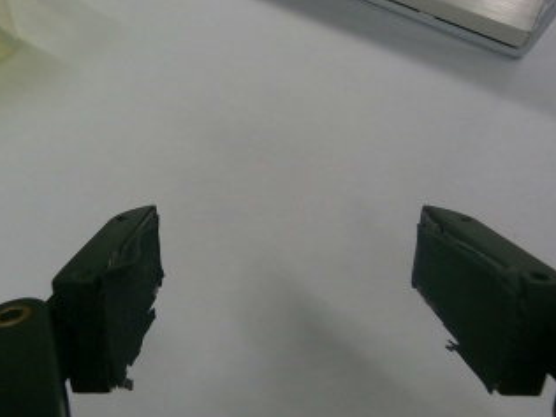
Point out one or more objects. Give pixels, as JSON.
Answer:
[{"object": "wire basket", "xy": [490, 18]}]

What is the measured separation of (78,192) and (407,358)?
0.490 ft

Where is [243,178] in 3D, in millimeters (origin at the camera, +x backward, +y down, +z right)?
(-175, -14, -16)

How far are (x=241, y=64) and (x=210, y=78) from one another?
21 mm

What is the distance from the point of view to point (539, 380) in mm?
74

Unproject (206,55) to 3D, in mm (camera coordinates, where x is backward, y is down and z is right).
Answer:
(-214, -87, -41)

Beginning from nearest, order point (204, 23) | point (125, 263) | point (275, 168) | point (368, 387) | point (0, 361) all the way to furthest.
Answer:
1. point (0, 361)
2. point (125, 263)
3. point (368, 387)
4. point (275, 168)
5. point (204, 23)

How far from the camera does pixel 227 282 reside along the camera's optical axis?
14.9 centimetres

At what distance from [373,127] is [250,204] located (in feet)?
0.255

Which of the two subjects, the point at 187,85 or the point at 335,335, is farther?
the point at 187,85

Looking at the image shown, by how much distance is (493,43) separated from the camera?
9.14 inches

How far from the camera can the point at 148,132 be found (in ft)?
0.599

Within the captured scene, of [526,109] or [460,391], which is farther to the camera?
[526,109]

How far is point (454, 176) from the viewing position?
0.185 meters

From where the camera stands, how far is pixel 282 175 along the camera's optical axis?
0.585 feet

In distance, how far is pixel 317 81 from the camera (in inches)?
8.32

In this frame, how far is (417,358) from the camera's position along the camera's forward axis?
142mm

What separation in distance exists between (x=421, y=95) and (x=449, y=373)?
14.0cm
